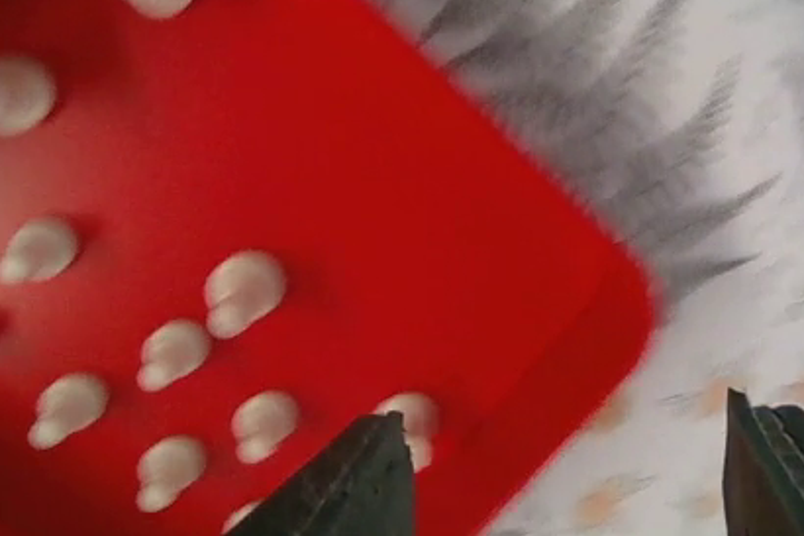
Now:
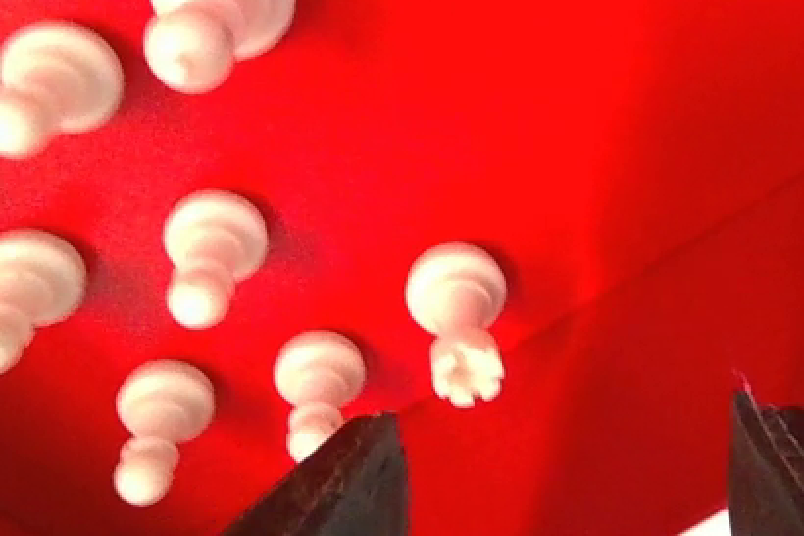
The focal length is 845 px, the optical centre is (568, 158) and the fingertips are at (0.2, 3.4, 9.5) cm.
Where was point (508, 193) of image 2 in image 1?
[424, 357]
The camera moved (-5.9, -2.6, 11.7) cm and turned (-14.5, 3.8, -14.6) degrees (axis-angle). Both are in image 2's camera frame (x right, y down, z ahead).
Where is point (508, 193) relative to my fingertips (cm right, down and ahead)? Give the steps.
In image 1: (424, 357)
Lens distortion: small
Corrected for the turn = (424, 357) rotated by (14.5, -3.8, 14.6) degrees = (351, 94)
Parallax in x = 351 − 508 = -157 px
Pixels from centre = 351 − 568 = -217 px
Depth = (focal length × move right − pixels from centre × move ahead) ÷ parallax = (845 × (-5.9) − (-217) × 11.7) ÷ (-157) = (-4985.5 − (-2538.9)) ÷ (-157) = -2446.6 ÷ (-157) = 15.6 cm
Right of the camera = (x − centre x) × depth ÷ focal length = (508 − 568) × 15.6 ÷ 845 = -1.1 cm
Down from the camera = (y − centre y) × depth ÷ focal length = (193 − 158) × 15.6 ÷ 845 = 0.6 cm
Offset = (right, down, depth) − fingertips = (-1.1, 0.6, 15.6) − (0.2, 3.4, 9.5) = (-1.3, -2.8, 6.1) cm
Between the fingers? no
